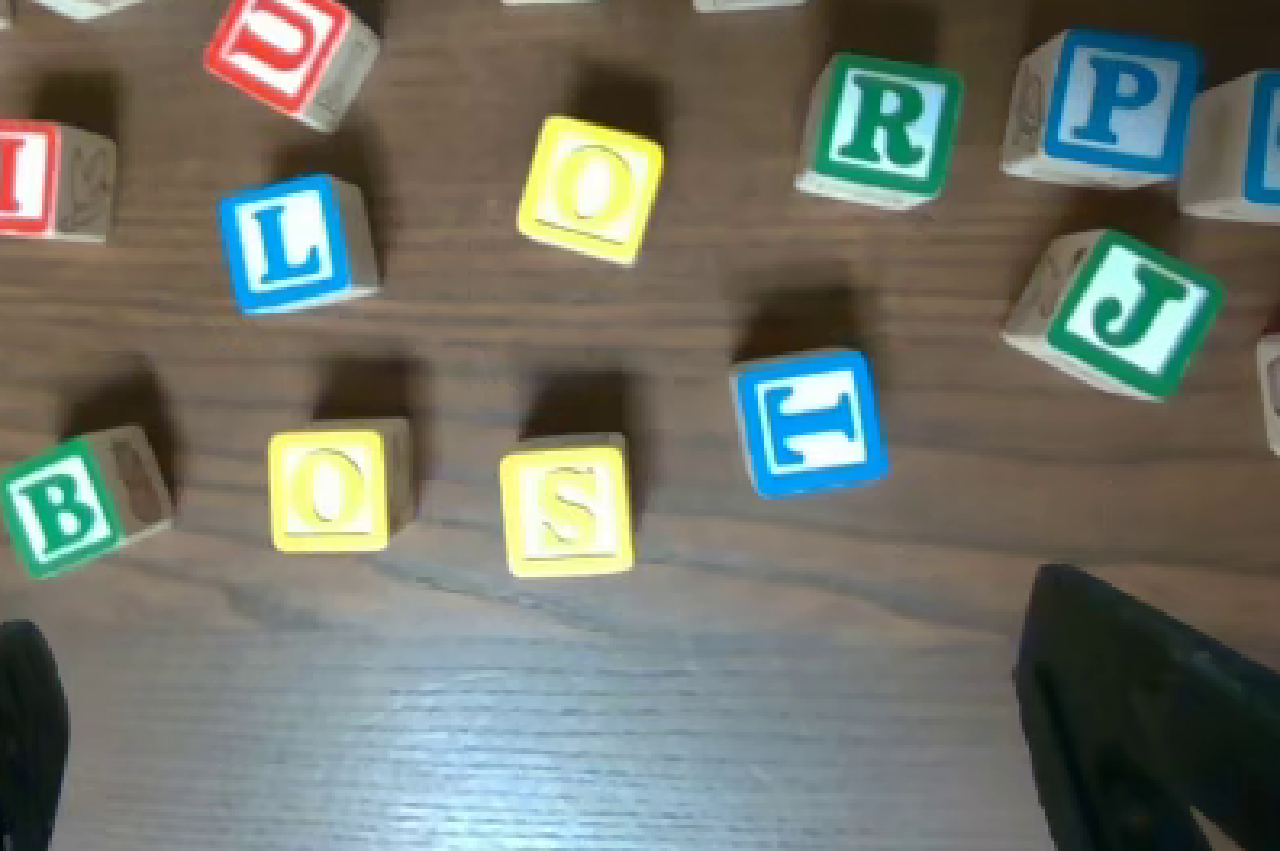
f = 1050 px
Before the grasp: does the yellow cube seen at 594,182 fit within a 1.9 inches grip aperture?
yes
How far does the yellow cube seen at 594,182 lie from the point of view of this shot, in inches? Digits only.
9.9
